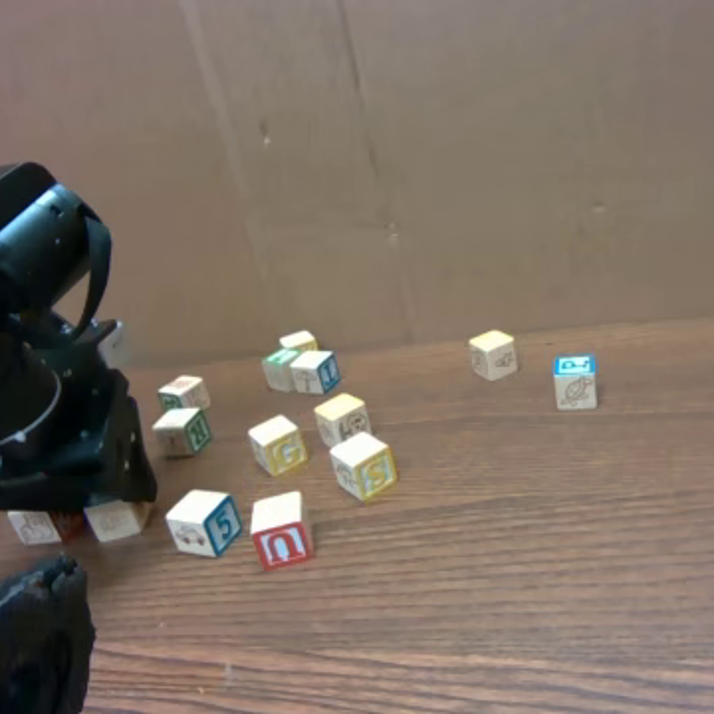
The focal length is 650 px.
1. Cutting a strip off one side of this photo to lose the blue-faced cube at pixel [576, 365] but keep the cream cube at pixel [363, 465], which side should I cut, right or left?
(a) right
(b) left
a
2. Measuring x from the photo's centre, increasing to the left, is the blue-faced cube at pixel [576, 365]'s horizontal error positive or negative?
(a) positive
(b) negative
b
